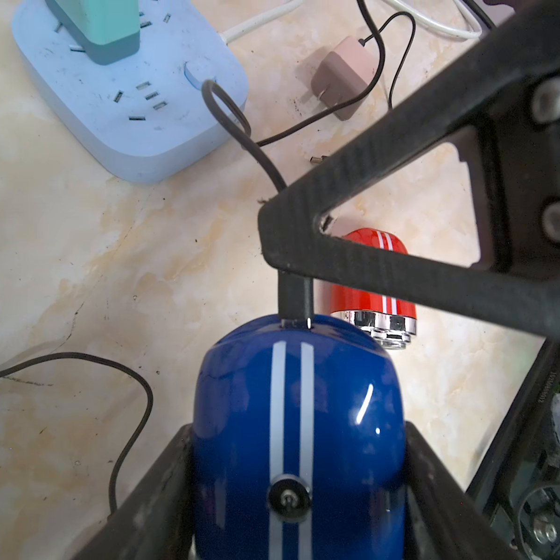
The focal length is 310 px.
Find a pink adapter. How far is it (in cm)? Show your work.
Pixel: (344, 78)
Endpoints: (319, 98), (366, 51)
Size in the image = sqrt((366 - 319)^2 + (98 - 51)^2) = 66 px
Actual size ≈ 5.0 cm
Depth = focal length * actual size / size in the image = 310 * 5.0 / 66 = 23.5 cm
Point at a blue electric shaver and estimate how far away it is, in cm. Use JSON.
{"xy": [297, 411], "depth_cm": 7.1}
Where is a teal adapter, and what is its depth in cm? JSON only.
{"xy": [96, 29], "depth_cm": 14.0}
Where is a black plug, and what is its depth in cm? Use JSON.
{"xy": [295, 300], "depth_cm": 8.4}
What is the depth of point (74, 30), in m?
0.15
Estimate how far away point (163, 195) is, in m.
0.18
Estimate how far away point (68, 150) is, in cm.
17.1
